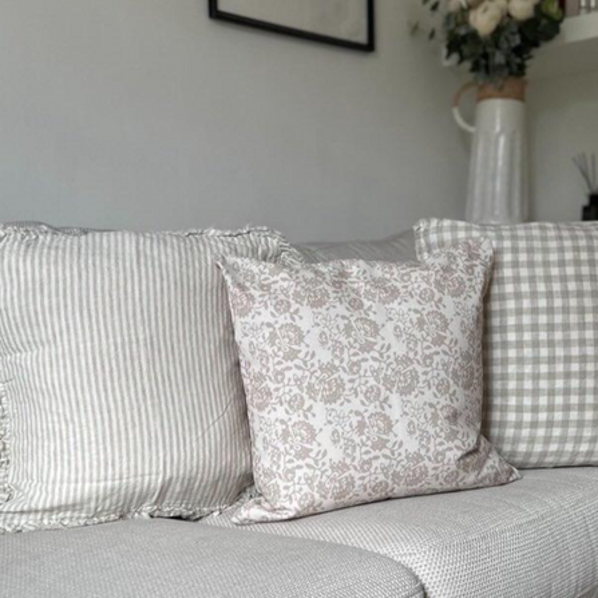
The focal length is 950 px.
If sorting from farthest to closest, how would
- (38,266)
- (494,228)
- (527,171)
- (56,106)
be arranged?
(527,171)
(56,106)
(494,228)
(38,266)

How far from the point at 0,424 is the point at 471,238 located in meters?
0.88

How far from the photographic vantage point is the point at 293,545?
125cm

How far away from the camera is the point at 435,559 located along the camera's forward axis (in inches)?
48.1

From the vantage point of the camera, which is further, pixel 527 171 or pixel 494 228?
pixel 527 171

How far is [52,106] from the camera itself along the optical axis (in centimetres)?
208

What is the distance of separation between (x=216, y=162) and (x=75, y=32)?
0.49 metres

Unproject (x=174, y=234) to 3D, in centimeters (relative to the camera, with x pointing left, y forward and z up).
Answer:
(20, 154, 10)

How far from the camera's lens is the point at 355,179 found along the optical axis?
2.83 meters

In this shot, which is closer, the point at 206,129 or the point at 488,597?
the point at 488,597

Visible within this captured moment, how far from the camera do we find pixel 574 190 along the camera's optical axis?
3487 mm

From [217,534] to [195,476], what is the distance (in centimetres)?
15

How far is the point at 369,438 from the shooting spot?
1428mm

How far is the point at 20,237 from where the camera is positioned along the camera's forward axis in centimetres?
143

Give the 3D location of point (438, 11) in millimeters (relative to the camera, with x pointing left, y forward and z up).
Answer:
(-460, 3131, 951)

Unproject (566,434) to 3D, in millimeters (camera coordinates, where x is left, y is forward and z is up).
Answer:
(-464, 1639, -235)

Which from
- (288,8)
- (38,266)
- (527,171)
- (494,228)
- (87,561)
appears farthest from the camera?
(527,171)

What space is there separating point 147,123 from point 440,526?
1.33 m

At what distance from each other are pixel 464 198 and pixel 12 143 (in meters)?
1.74

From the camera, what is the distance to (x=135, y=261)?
1450 mm

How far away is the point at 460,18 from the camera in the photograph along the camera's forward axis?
2.95 m

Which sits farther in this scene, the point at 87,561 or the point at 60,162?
the point at 60,162

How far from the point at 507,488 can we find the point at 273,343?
0.44 m
